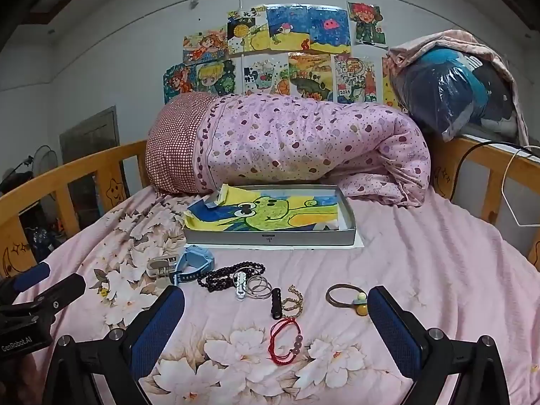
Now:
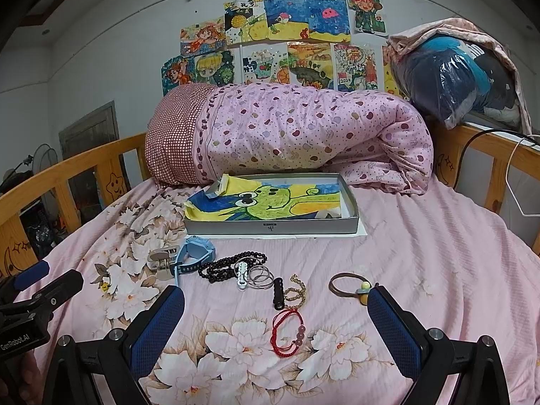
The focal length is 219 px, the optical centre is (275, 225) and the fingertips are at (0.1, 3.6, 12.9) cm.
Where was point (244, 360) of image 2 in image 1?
[242, 368]
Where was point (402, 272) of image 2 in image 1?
[397, 283]
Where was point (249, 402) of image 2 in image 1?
out of view
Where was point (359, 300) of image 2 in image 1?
[355, 310]
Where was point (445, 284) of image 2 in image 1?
[440, 295]
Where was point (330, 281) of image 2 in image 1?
[327, 292]
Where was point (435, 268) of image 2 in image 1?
[430, 279]
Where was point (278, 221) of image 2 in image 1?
[277, 232]
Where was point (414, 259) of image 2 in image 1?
[409, 270]
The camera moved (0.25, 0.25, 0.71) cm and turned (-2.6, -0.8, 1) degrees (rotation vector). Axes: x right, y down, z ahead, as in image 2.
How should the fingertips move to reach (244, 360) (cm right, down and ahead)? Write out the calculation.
Same point in image 1: (242, 368)
Lens distortion: too large to triangulate
Depth by eye ≈ 19.5 cm
Right of the camera ≈ -3.3 cm
Down from the camera ≈ 14.1 cm
Offset = (right, down, depth) - fingertips = (-3.3, 14.1, 19.5) - (0.1, 3.6, 12.9) = (-3.4, 10.5, 6.6) cm
Between the fingers? no
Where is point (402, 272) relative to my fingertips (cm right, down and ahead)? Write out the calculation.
Same point in image 1: (397, 283)
Lens distortion: too large to triangulate
Depth by eye ≈ 27.3 cm
Right of the camera ≈ 18.3 cm
Down from the camera ≈ 6.8 cm
Offset = (right, down, depth) - fingertips = (18.3, 6.8, 27.3) - (0.1, 3.6, 12.9) = (18.2, 3.2, 14.4) cm
Between the fingers? no
